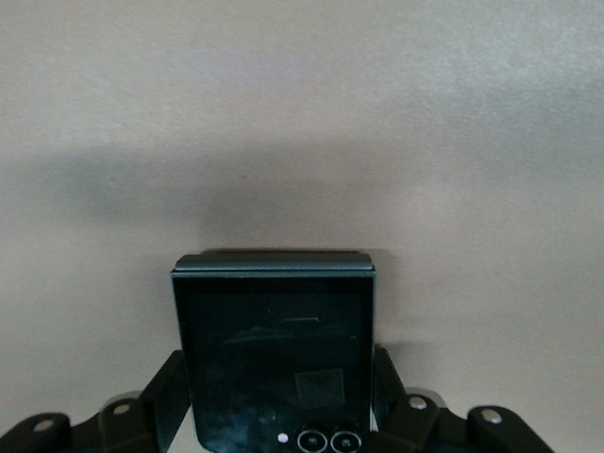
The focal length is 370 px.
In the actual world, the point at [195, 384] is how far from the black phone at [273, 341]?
Roughly 3.6 centimeters in a straight line.
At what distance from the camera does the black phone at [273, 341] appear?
12.7 centimeters, roughly.
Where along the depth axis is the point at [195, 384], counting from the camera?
Roughly 13.5 centimeters from the viewpoint.
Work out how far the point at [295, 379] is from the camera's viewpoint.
The camera is 13.0 centimeters from the point at [295, 379].
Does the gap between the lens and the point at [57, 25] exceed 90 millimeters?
Yes
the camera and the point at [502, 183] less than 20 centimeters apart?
Yes
